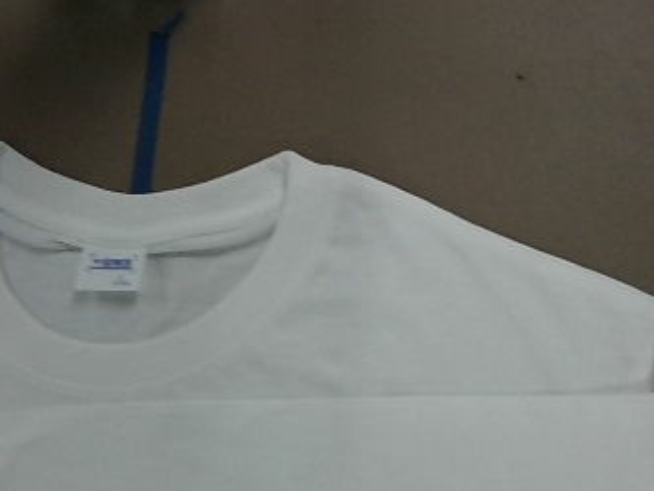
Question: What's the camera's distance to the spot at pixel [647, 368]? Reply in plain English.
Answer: Roughly 0.414 m.

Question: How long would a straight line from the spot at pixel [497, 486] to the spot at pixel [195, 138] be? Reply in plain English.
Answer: I get 0.221 m.

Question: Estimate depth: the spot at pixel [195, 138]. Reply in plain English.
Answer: 0.457 m.

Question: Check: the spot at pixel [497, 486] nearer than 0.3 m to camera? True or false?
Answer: False

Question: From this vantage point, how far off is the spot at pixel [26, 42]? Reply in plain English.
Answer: About 0.475 m from the camera.

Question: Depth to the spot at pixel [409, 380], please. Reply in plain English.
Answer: Its depth is about 0.420 m.

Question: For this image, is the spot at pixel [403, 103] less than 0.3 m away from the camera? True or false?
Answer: False

